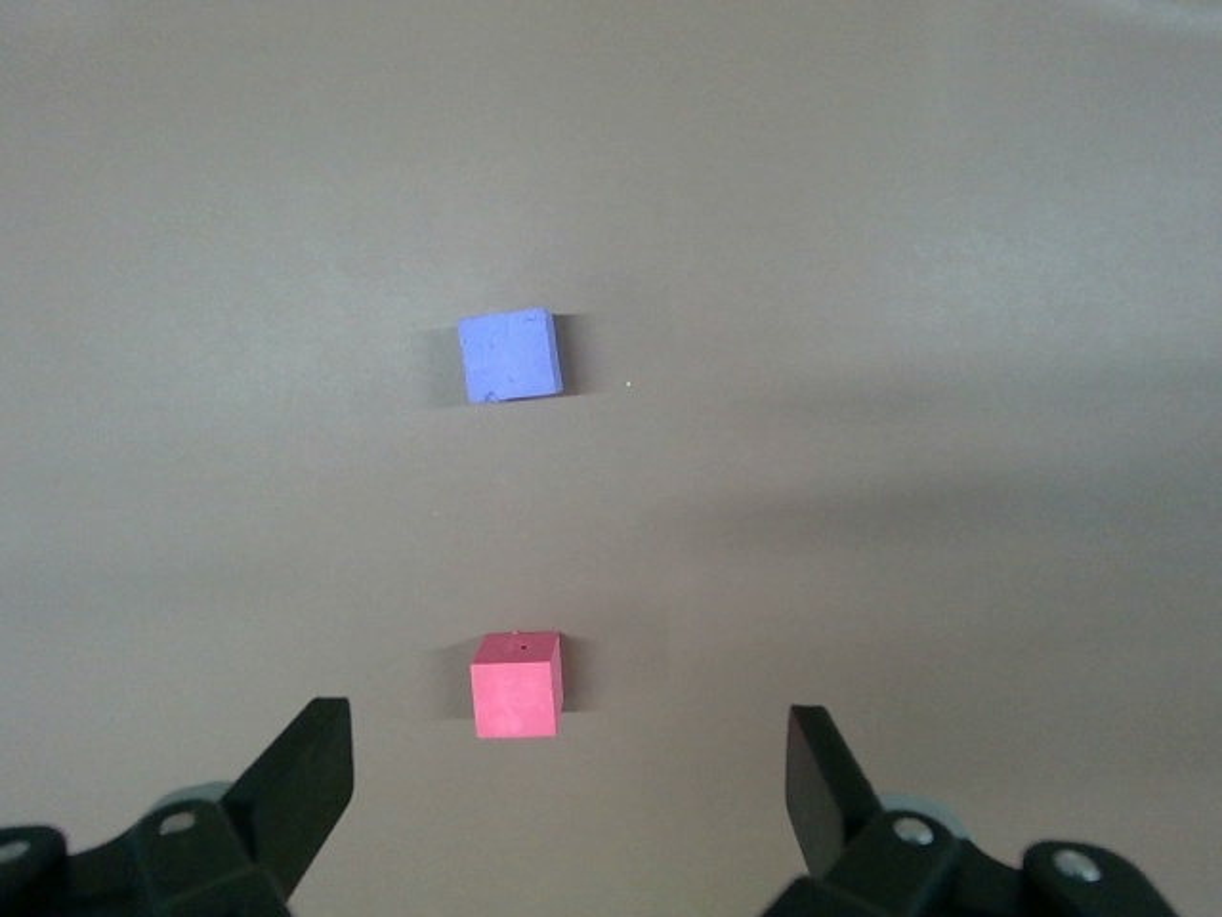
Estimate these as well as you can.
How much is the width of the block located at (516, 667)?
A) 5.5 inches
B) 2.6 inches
B)

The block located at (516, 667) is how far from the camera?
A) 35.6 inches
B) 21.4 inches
B)

